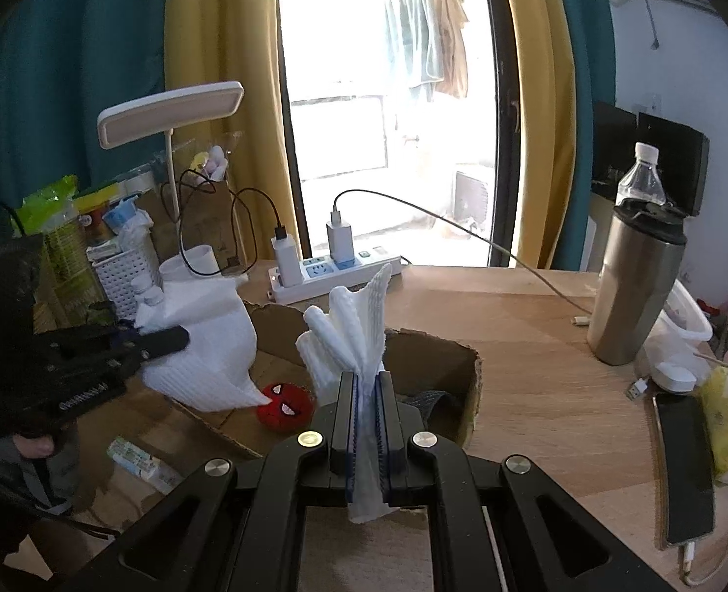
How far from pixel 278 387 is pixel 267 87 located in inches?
19.53

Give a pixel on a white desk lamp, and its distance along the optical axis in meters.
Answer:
[171,110], 0.207 meters

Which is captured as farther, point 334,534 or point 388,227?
point 388,227

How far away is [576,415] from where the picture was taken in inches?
8.30

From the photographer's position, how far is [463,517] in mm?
47

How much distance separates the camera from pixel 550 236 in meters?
0.858

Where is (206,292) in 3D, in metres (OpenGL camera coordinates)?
(-0.111, 0.003, -0.195)

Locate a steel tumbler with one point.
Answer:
[634,288]

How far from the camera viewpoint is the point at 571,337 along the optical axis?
0.293m

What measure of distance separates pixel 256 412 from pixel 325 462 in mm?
184

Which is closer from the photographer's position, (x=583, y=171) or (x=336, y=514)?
(x=336, y=514)

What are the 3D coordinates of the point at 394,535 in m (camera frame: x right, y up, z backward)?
(0.021, -0.163, -0.158)

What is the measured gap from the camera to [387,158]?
1.656m

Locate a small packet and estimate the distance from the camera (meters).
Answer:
(142,461), 0.160 meters

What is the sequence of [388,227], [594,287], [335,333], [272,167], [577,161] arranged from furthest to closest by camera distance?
[388,227] → [577,161] → [272,167] → [594,287] → [335,333]

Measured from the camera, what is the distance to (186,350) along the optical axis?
18.3 cm

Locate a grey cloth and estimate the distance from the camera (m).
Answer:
(432, 401), 0.216 m

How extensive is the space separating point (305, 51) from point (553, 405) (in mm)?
1926

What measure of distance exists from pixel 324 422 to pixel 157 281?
1.451 feet

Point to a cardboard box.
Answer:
(457, 366)

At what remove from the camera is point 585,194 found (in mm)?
783

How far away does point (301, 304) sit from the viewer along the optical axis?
1.327 feet
